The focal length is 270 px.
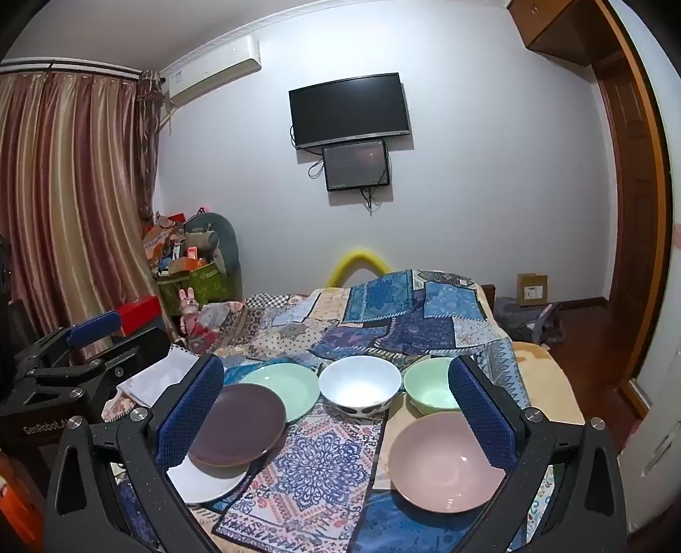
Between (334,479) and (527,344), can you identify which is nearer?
(334,479)

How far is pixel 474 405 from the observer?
0.295 feet

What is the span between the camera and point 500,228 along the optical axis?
1.539m

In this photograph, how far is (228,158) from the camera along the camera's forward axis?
1.760 meters

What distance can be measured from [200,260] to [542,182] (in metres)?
2.456

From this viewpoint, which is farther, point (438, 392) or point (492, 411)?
point (438, 392)

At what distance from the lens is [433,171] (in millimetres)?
1532

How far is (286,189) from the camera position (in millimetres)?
1751

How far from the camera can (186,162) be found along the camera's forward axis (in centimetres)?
182.7

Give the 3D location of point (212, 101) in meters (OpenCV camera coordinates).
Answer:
(-1.020, -1.424, 1.644)

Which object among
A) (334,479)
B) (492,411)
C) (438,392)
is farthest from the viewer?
(438,392)

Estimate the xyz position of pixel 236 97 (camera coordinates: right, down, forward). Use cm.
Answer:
(-78.2, -137.5, 160.9)

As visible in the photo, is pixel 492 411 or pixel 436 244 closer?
pixel 492 411

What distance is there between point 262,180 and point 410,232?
1.081 meters

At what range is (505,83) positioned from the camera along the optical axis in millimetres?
1214

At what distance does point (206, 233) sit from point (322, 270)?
88.5cm

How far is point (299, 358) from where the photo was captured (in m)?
0.615

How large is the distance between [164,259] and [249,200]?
762mm

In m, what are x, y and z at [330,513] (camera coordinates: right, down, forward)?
(-0.010, 0.292, 0.235)

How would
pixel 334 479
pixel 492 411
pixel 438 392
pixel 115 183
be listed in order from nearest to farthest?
pixel 492 411 < pixel 334 479 < pixel 438 392 < pixel 115 183

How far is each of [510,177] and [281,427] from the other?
1842 millimetres

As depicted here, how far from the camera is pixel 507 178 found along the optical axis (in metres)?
1.432

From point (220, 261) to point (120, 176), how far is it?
43.13 inches
